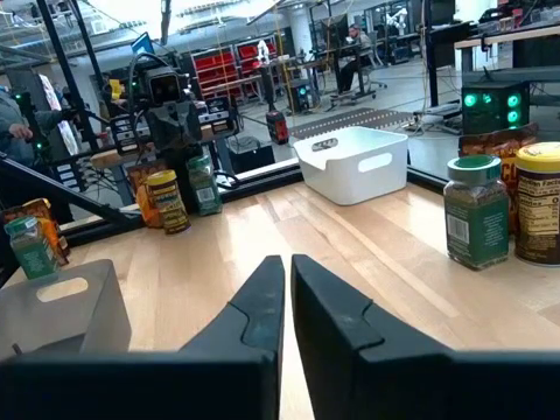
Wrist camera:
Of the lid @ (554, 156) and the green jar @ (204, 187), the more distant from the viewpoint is the green jar.
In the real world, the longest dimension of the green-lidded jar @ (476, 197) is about 11.3 cm.
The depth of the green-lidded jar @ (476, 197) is 35.1 cm.
